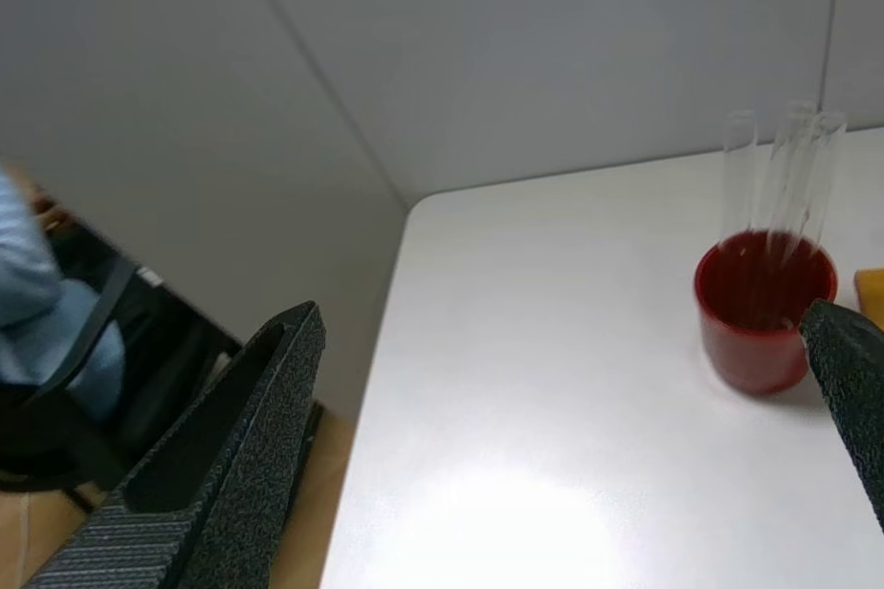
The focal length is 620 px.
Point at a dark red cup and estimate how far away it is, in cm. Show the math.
Position in the image: (764, 273)
Opposite edges: (728, 383), (784, 233)
Size in the image = sqrt((784 - 728)^2 + (383 - 233)^2) = 160 px
Physical size: about 10.5 cm
Distance from the camera = focal length * physical size / size in the image = 620 * 10.5 / 160 = 40.7 cm
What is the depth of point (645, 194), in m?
0.569
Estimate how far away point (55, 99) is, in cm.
59.5
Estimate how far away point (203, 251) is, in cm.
79.7
